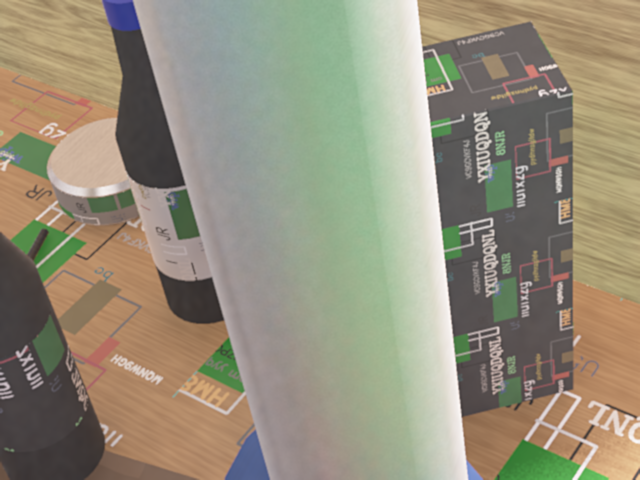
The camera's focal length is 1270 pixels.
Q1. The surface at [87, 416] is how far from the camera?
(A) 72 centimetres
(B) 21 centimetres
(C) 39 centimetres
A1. A

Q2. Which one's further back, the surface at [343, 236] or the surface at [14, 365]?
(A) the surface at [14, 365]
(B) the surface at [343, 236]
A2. A

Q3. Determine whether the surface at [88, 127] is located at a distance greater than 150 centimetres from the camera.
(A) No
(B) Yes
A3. A

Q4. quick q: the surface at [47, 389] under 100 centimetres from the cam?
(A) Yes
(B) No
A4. A

